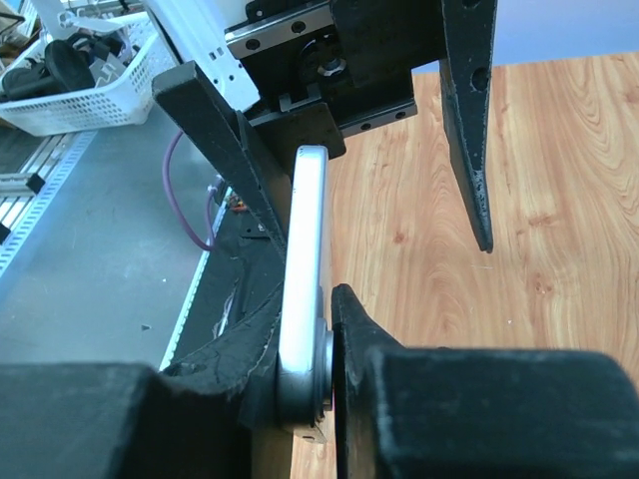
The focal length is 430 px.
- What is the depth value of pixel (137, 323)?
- 55.3 cm
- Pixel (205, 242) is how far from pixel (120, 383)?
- 59.2 cm
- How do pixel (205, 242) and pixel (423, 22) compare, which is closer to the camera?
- pixel (423, 22)
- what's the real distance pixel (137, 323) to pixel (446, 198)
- 43.0 cm
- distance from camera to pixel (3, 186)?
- 78.8 cm
